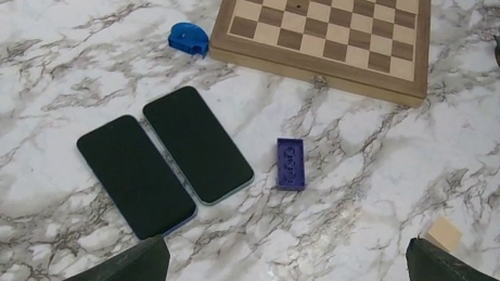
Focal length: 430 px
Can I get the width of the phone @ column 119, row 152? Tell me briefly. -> My estimate is 6.8 cm.
